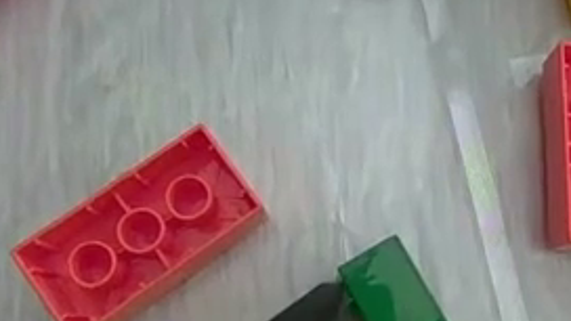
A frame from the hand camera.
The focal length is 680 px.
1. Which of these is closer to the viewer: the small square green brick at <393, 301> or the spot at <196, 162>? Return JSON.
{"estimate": "small square green brick at <393, 301>"}
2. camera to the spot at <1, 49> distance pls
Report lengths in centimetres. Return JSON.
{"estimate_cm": 24.2}
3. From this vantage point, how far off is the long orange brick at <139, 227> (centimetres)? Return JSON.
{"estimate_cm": 20.4}
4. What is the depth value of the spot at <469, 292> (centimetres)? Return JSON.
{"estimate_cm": 21.1}
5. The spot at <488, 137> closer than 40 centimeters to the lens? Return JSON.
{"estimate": true}
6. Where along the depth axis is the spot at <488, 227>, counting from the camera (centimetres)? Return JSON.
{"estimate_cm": 21.6}
